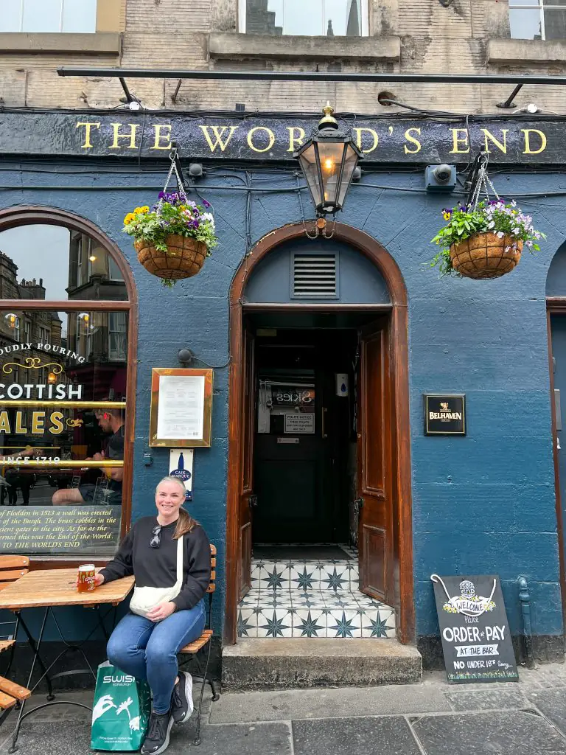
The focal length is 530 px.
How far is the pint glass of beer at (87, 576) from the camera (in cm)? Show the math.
Opposite edges: (86, 564), (86, 592)
Physical span: about 18.6 cm
Span in the image = 592 - 564 = 28 px
Distance = focal length * physical span / span in the image = 530 * 18.6 / 28 = 352.1 cm
